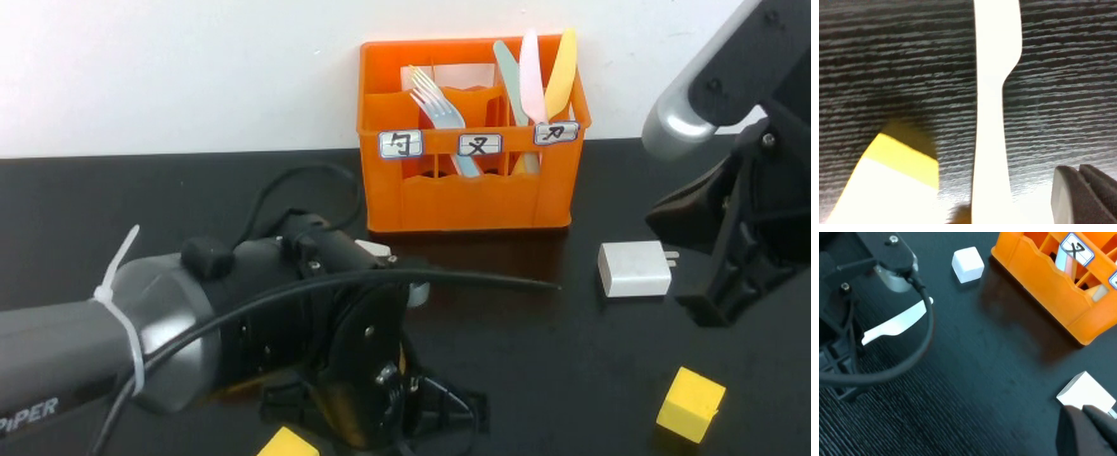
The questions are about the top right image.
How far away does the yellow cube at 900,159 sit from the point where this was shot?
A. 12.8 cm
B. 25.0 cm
A
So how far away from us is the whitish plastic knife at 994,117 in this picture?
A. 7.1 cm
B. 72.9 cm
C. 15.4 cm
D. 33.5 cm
C
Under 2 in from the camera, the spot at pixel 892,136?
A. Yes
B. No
B
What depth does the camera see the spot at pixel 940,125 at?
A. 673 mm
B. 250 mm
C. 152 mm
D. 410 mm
C
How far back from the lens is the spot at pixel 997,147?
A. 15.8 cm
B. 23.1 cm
A
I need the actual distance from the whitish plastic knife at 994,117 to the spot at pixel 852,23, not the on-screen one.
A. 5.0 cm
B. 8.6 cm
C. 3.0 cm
B
